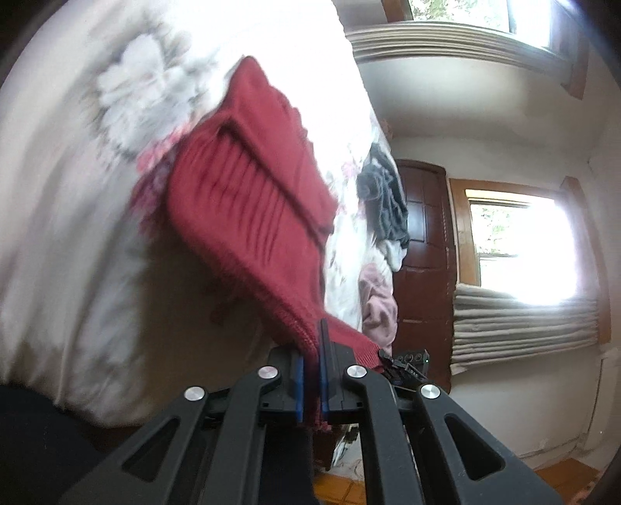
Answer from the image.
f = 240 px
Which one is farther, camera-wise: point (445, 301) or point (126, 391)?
point (445, 301)
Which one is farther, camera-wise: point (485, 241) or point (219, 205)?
point (485, 241)
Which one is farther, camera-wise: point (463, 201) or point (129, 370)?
point (463, 201)
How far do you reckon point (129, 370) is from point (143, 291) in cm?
7.3
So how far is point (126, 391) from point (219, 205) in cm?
22.1
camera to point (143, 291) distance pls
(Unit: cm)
17.0
